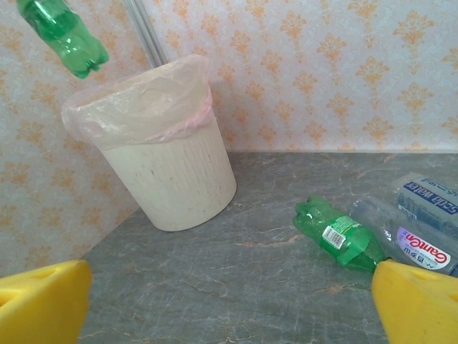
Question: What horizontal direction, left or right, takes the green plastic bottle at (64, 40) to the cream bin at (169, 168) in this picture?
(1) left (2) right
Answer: 2

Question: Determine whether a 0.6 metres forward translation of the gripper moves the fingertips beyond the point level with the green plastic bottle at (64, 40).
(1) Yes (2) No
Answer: 1

